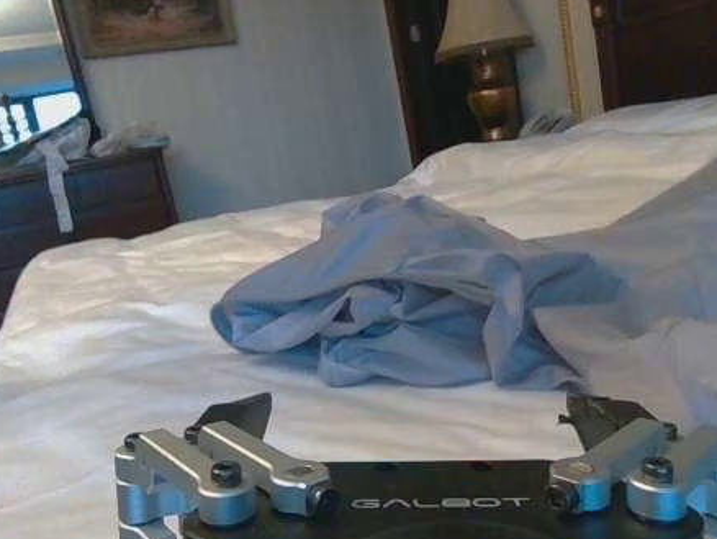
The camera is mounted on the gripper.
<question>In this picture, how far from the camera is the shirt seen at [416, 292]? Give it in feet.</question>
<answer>roughly 1.5 ft</answer>
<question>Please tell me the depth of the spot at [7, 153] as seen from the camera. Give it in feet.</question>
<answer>roughly 9.6 ft</answer>
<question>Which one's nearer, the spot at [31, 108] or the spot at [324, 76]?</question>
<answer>the spot at [31, 108]</answer>
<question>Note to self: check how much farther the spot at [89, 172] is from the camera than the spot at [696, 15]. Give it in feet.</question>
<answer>roughly 3.1 ft</answer>
